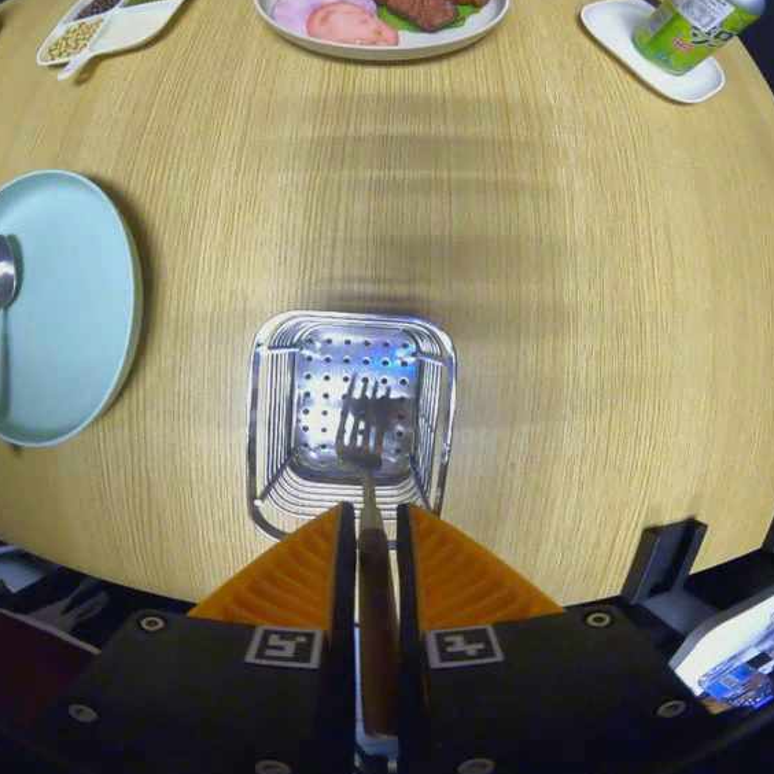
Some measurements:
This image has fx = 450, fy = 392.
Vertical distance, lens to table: 25.6 cm.
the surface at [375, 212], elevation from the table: 0.0 cm.
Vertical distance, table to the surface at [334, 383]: 1.7 cm.
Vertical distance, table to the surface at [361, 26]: 1.7 cm.
